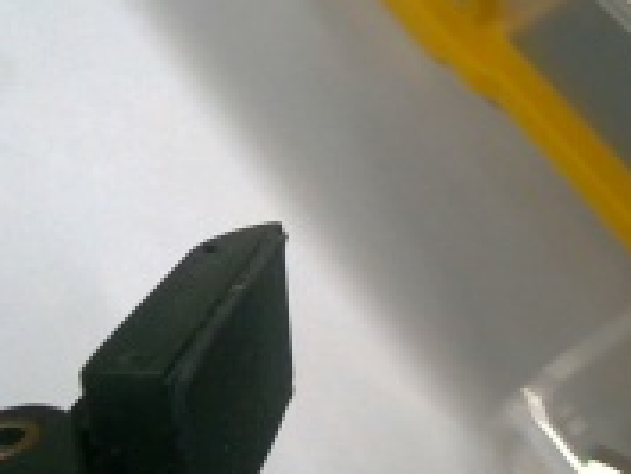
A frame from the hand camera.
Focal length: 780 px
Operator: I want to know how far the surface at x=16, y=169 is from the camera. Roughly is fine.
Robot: Roughly 11 in
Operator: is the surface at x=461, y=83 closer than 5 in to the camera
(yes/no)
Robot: No
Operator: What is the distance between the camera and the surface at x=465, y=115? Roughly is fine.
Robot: Roughly 11 in
